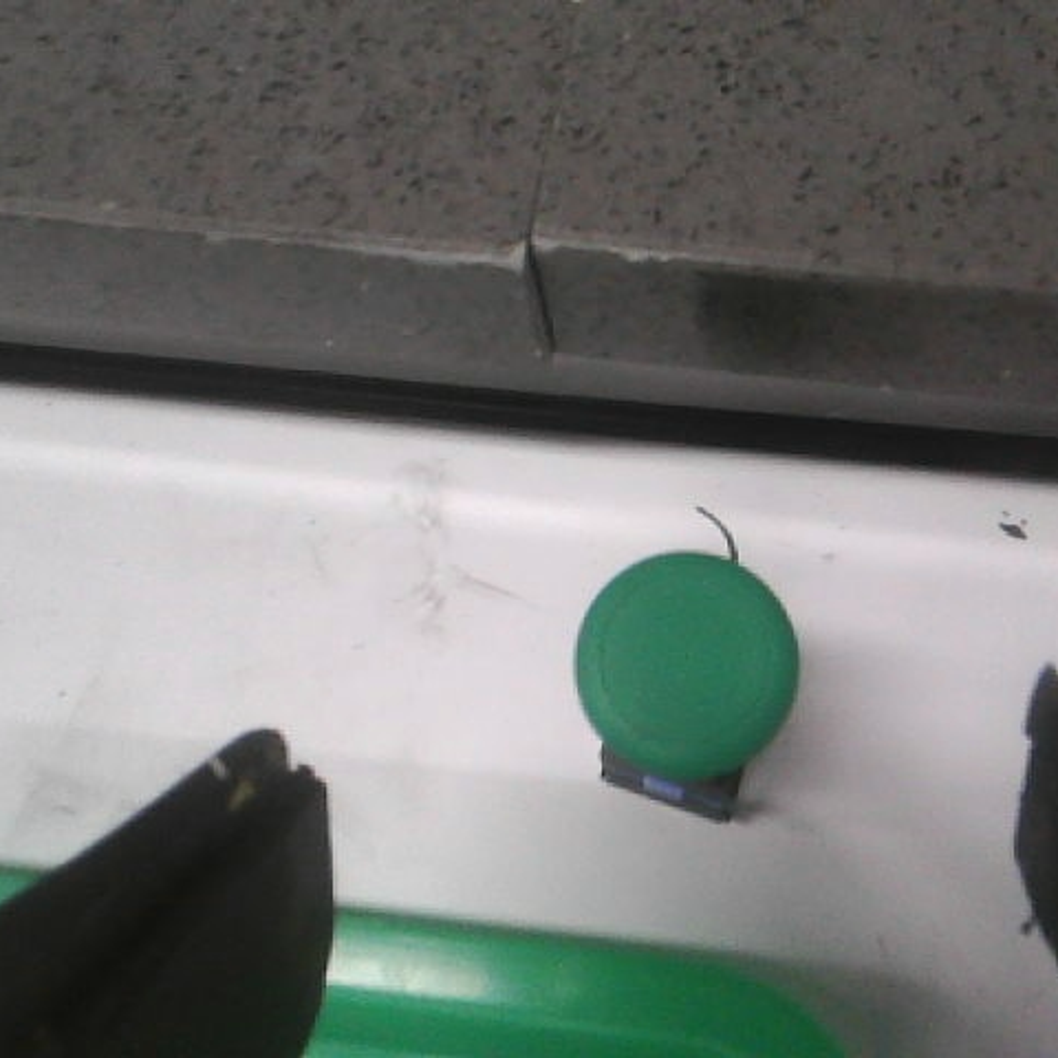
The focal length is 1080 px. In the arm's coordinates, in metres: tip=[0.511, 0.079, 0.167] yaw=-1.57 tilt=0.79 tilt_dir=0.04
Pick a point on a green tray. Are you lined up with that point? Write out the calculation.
Green tray: pixel (417, 986)
Spot straight below the gripper: (700, 905)
Gap right in the image ≈ -0.052 m
Gap up in the image ≈ -0.015 m
Image right, in the arm's axes = (cos(yaw), sin(yaw)) = (cos(-1.57), sin(-1.57)) = (0.001, -1.000)
Image up, in the arm's axes = (-sin(yaw), cos(yaw)) = (1.000, 0.001)
Move = gap right × image right + gap up × image up = -0.052 × (0.001, -1.000) + (-0.015) × (1.000, 0.001) = (-0.015, 0.052) m
Goal = tip + move = (0.511, 0.079) + (-0.015, 0.052) = (0.496, 0.131) m
Distance to move = √((-0.015)² + 0.052²) = 0.054 m
Lined up (within 0.02 m)? 0.054 ≥ 0.02, so no
